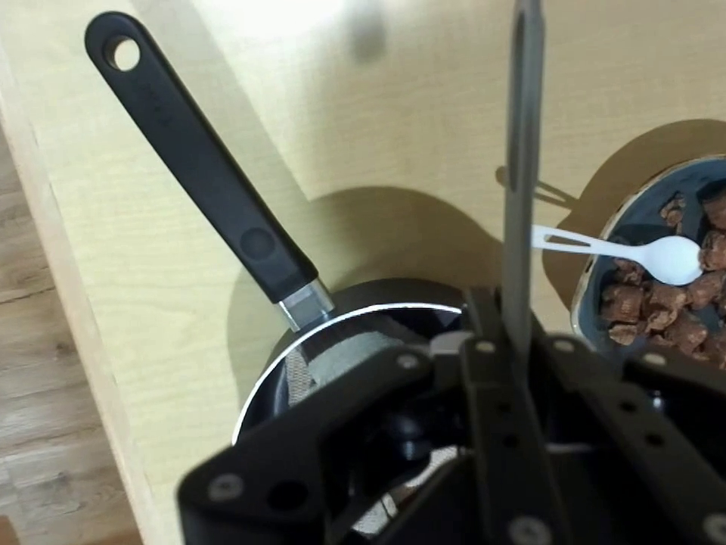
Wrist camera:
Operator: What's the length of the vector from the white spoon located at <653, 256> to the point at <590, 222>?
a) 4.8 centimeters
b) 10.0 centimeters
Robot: a)
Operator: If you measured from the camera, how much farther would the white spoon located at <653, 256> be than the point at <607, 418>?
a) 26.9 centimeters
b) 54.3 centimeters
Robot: a)
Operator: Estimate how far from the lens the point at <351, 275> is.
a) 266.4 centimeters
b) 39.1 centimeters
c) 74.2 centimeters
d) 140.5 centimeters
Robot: b)
